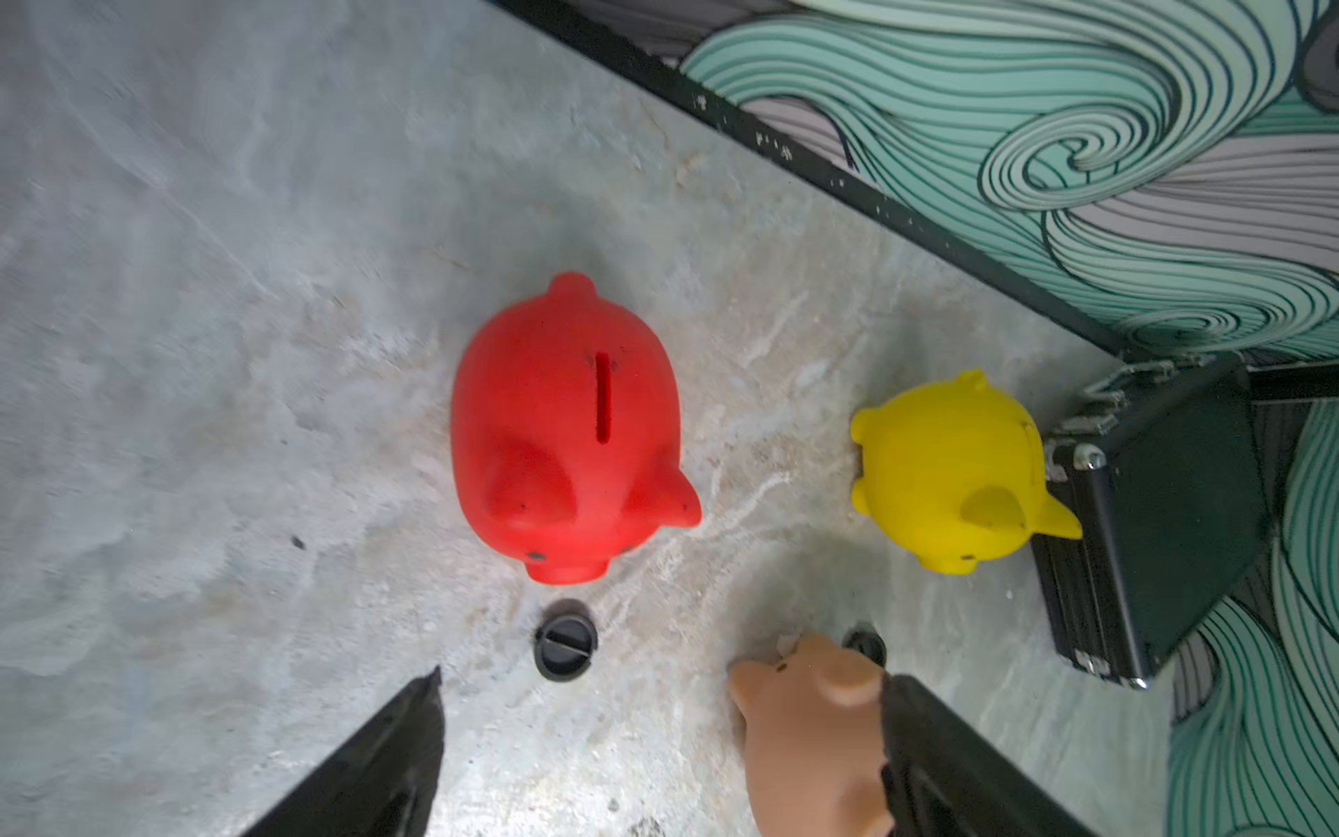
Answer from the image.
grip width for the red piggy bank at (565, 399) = 0.096 metres
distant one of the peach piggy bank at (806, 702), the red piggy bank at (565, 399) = the peach piggy bank
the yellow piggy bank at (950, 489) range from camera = 0.278 metres
